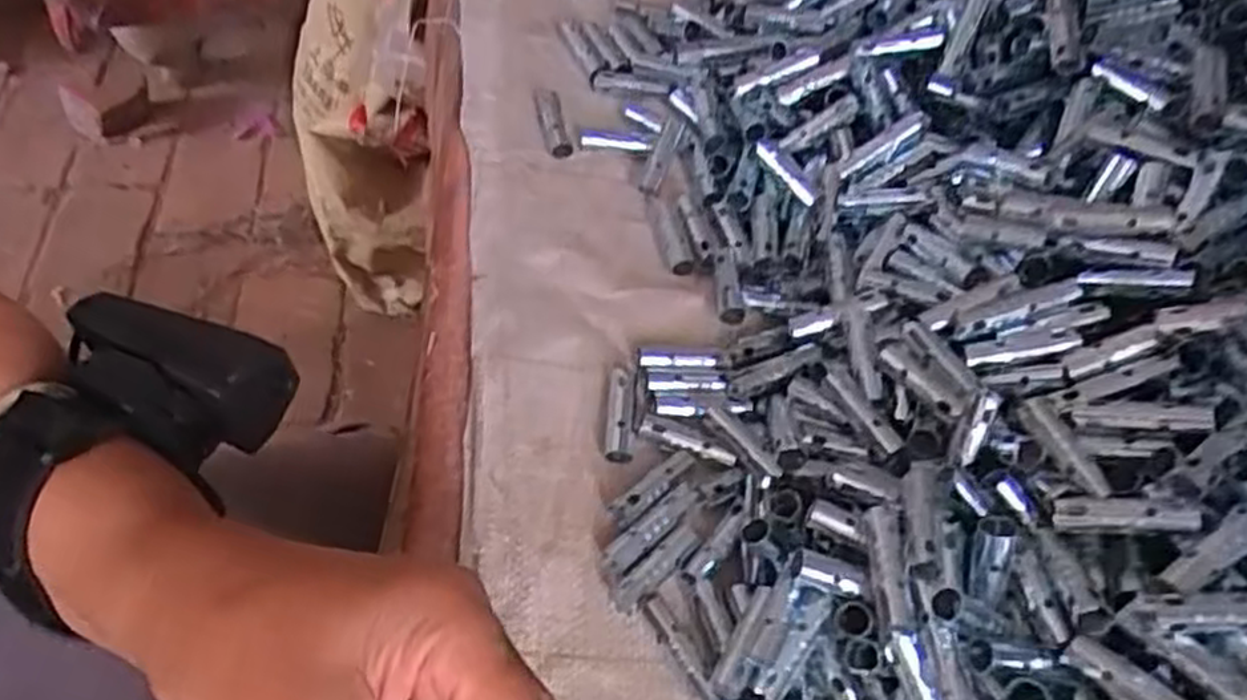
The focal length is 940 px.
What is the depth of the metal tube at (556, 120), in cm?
46.6
